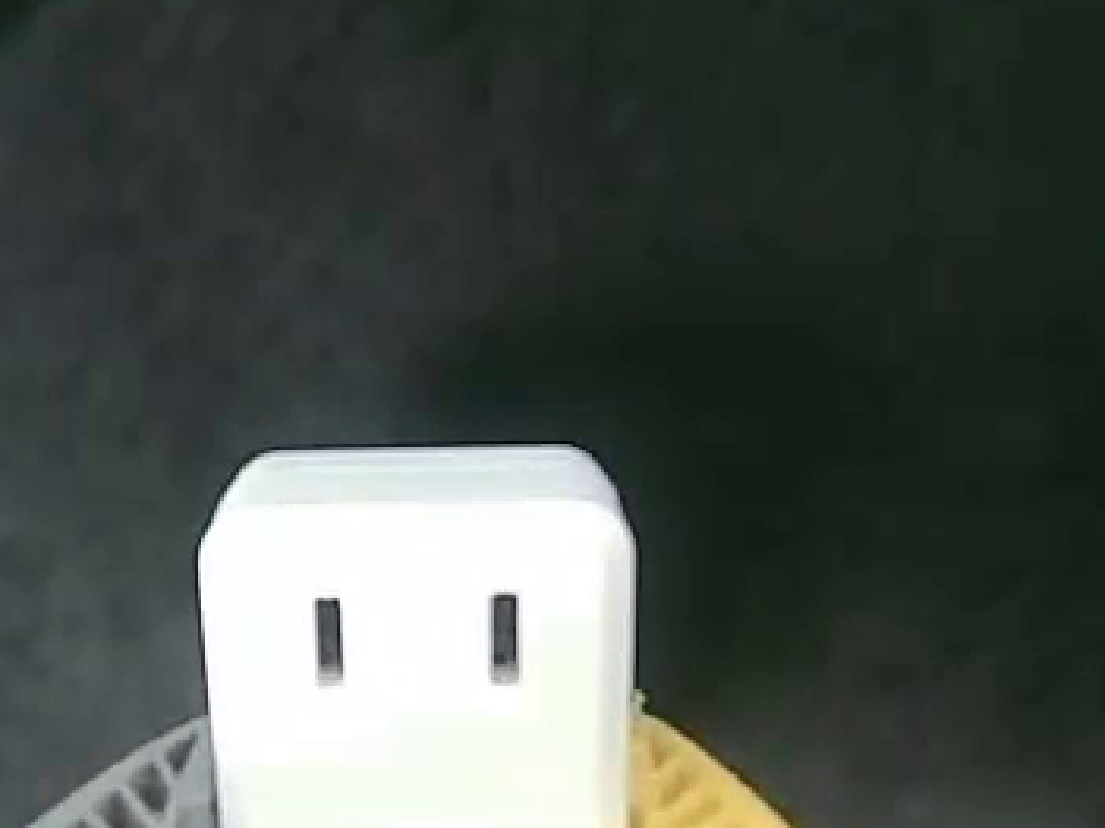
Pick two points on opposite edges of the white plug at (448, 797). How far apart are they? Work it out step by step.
Real size ≈ 3.0 cm
Endpoints: (223, 802), (626, 794)
Size in the image = √((626 - 223)² + (802 - 794)²) = 403 px
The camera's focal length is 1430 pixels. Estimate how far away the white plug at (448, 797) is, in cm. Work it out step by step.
Depth = focal length · real size / size in the image = 1430 · 3.0 / 403 = 10.6 cm
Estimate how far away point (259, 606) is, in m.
0.10
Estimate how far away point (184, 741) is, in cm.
11.9
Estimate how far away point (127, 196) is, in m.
0.13
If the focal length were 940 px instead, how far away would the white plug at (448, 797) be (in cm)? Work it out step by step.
Depth = focal length · real size / size in the image = 940 · 3.0 / 403 = 7.0 cm
